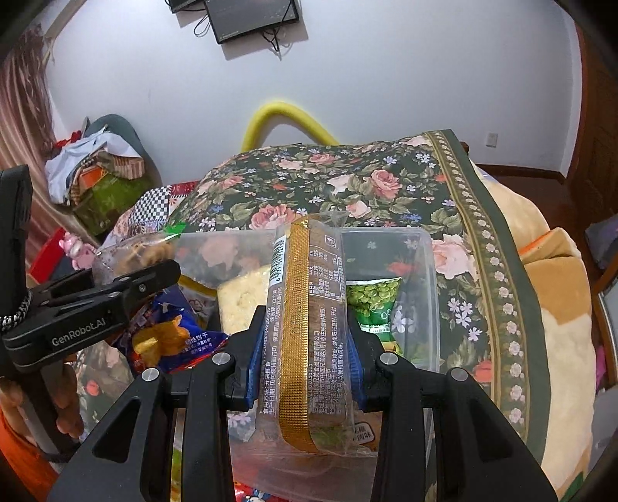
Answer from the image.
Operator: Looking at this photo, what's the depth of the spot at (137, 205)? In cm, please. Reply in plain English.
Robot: Roughly 75.8 cm from the viewpoint.
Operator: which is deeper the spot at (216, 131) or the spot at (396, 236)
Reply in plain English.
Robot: the spot at (216, 131)
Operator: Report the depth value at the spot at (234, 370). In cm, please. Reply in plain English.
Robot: It's roughly 7.3 cm from the lens.
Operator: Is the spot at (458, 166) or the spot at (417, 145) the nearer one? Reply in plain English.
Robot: The spot at (458, 166) is nearer.
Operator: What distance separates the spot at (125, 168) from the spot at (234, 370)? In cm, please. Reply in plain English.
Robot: 152.3 cm or so.
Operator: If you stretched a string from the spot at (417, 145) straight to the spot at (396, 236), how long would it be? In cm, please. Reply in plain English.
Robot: About 31.0 cm, straight-line.
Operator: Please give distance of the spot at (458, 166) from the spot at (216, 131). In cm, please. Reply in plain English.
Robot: approx 125.2 cm
